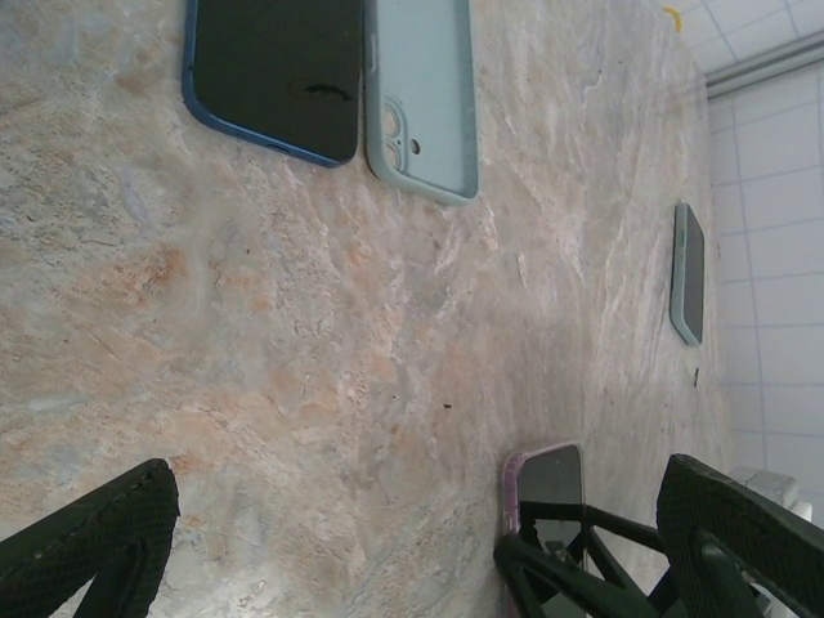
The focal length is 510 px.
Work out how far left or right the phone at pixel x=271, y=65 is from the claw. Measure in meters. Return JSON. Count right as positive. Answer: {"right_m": -0.054}
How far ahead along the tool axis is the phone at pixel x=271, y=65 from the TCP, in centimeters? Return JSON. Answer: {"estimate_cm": 13.8}
